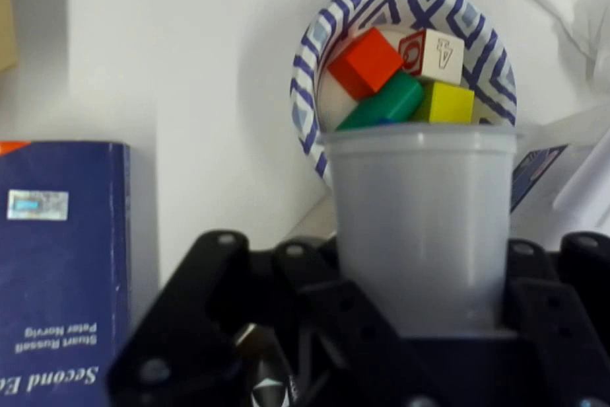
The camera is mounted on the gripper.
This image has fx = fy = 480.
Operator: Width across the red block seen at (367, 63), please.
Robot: 4.0 centimetres.
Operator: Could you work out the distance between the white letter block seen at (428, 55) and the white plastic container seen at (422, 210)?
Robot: 20.6 centimetres.
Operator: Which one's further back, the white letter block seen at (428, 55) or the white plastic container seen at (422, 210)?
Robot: The white letter block.
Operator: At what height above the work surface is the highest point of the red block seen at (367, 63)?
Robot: 3.3 centimetres.
